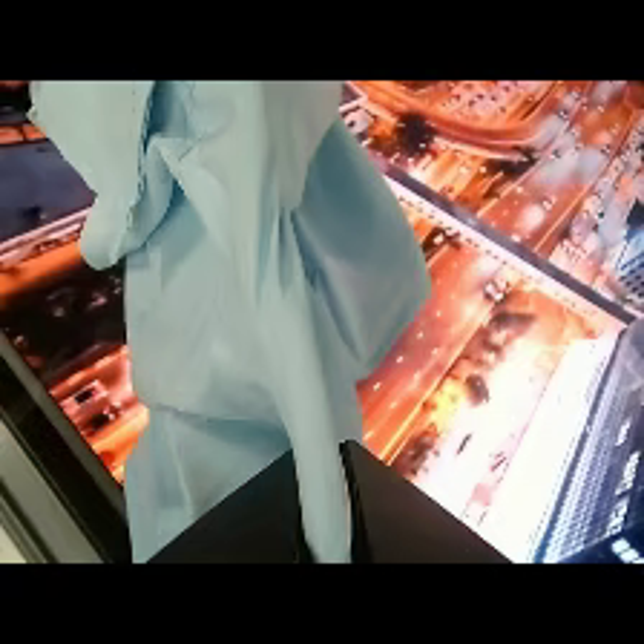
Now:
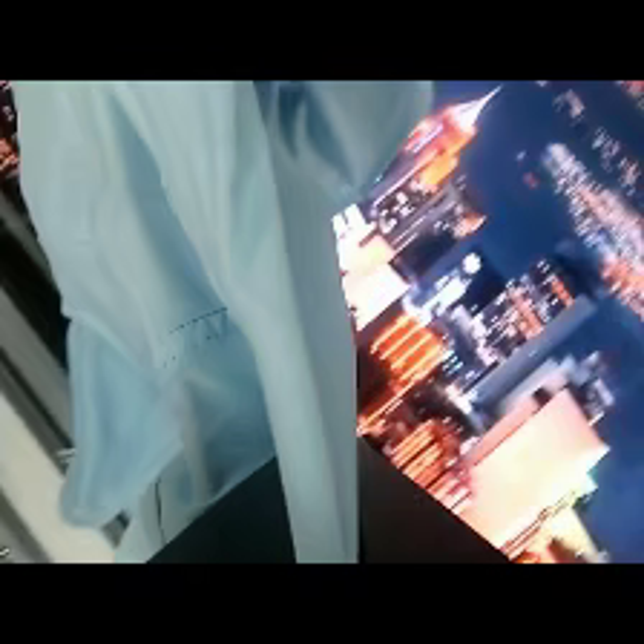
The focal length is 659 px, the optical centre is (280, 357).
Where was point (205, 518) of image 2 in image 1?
on the gripper
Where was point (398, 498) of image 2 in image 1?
on the gripper
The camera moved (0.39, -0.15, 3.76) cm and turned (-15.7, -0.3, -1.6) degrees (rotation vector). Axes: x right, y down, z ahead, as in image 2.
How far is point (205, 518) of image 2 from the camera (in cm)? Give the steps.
Same point in image 1: it moves with the camera, so can't triangulate
Depth ~ 11.5 cm
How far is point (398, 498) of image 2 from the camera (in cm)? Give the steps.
Same point in image 1: it moves with the camera, so can't triangulate
Depth ~ 12.7 cm
